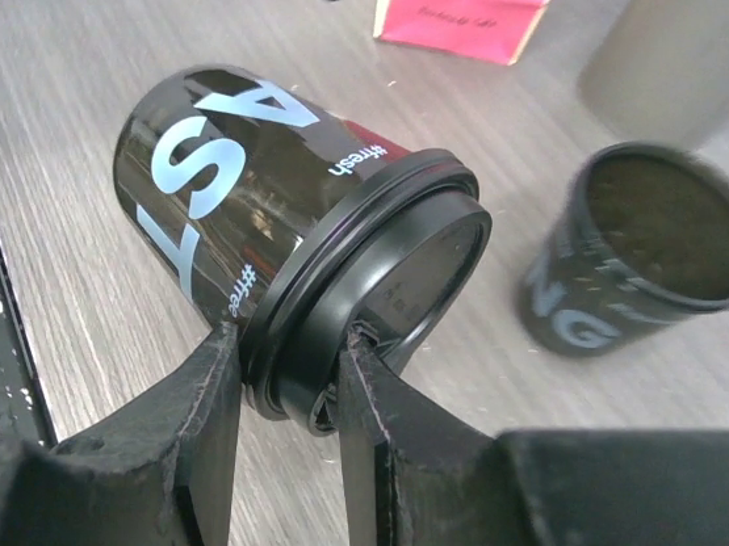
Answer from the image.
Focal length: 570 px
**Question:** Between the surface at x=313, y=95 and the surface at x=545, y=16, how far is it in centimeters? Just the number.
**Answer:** 22.5

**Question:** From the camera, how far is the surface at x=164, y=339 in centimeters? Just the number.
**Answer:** 29.8

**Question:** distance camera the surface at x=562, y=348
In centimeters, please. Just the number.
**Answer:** 32.6

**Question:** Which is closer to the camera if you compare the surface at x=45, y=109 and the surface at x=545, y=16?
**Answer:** surface at x=45, y=109

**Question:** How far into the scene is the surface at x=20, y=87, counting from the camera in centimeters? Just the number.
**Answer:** 36.2

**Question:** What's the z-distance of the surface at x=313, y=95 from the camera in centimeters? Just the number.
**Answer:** 40.5

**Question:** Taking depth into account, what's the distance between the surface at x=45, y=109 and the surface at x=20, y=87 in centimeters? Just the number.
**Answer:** 2.9

